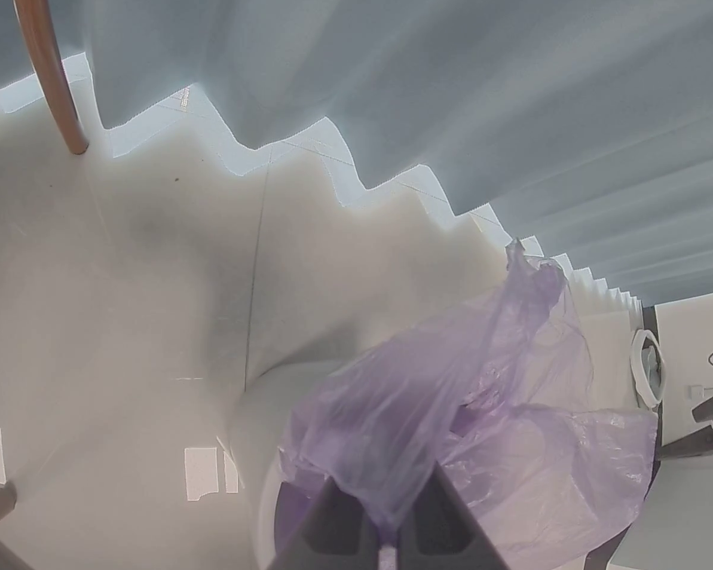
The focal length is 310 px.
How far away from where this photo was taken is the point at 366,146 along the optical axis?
44.4 centimetres

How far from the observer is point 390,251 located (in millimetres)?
549

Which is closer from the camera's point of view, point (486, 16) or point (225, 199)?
point (486, 16)

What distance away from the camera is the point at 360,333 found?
48.4 cm

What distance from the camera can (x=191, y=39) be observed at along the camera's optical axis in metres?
0.26

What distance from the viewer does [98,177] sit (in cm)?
31.4

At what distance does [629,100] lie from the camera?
0.29m

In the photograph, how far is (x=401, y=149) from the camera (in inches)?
16.35

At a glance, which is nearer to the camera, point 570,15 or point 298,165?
point 570,15

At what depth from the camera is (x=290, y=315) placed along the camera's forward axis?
16.73 inches

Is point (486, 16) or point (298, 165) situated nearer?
point (486, 16)

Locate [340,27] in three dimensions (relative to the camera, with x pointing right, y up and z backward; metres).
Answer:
(-0.019, 0.252, -0.248)

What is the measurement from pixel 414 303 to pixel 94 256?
0.49 metres

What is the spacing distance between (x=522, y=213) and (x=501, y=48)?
1.471ft

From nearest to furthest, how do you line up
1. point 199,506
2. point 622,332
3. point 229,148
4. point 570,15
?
point 570,15 → point 199,506 → point 229,148 → point 622,332

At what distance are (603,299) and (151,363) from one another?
1439mm

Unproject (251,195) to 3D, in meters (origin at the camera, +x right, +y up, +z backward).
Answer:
(-0.150, 0.127, -0.422)

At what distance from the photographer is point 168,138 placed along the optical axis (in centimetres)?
36.8

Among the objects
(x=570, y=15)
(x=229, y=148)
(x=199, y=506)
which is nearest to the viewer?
(x=570, y=15)

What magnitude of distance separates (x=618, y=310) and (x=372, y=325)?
4.544 feet

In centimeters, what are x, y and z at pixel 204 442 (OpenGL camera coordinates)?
(-18.5, -19.0, -33.4)

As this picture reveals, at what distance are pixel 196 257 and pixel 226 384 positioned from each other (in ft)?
0.53

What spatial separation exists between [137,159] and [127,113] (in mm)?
62
